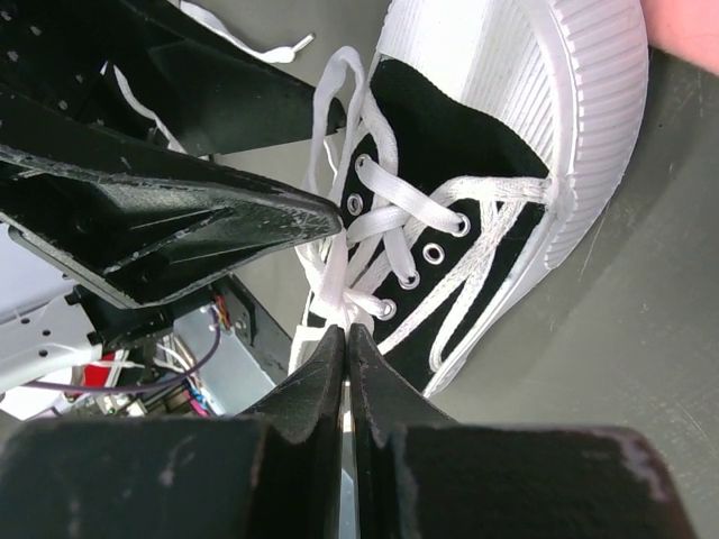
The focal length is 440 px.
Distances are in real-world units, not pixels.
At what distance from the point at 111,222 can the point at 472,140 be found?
4.73 inches

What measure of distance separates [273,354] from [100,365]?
565 millimetres

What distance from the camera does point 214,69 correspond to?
0.161 metres

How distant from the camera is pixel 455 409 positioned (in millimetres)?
286

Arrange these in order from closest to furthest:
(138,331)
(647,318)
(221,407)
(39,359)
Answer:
(647,318), (39,359), (138,331), (221,407)

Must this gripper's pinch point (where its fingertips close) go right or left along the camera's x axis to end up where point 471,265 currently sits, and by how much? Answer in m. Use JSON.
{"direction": "right", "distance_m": 0.044}

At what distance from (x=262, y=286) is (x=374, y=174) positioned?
12.07 inches

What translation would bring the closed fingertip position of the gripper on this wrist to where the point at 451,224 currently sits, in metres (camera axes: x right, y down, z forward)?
(0.036, -0.037, 0.004)

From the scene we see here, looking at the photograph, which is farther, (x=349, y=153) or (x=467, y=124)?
(x=349, y=153)

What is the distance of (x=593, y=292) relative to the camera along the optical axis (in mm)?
176

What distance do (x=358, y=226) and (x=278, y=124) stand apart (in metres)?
0.056

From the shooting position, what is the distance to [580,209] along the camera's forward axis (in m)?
0.140

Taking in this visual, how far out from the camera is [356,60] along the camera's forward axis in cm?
16.1

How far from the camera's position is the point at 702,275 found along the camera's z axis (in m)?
0.144

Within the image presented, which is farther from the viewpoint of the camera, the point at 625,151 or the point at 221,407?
the point at 221,407

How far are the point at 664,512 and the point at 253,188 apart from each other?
0.125m

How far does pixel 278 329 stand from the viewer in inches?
18.23

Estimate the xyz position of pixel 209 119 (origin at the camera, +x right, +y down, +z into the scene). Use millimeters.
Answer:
(-62, -64, 181)

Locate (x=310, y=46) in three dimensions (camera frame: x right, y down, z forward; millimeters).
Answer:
(-26, -123, 237)

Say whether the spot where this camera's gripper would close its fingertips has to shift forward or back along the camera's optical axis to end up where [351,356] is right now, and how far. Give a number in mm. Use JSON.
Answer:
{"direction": "back", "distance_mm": 35}

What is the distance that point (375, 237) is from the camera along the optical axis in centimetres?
16.9

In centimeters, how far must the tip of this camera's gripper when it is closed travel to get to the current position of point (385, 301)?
3.0

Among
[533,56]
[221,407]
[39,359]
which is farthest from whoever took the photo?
[221,407]

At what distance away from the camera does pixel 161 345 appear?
3.125ft

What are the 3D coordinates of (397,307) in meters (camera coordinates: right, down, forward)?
(0.015, 0.013, 0.176)

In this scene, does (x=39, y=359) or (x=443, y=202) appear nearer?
(x=443, y=202)

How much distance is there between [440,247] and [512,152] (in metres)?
0.043
